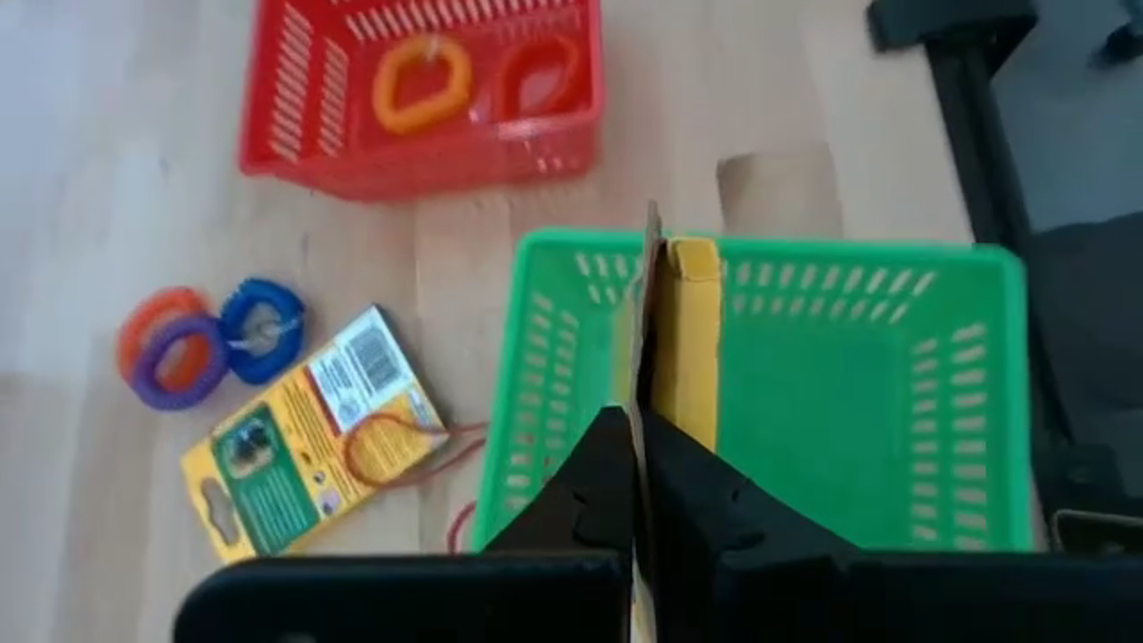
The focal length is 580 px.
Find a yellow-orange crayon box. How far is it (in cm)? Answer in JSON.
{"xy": [272, 484], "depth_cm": 24.5}
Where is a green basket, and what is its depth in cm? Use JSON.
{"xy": [876, 363], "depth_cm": 21.1}
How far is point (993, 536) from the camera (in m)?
0.151
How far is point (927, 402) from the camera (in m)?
0.190
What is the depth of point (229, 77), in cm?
32.2
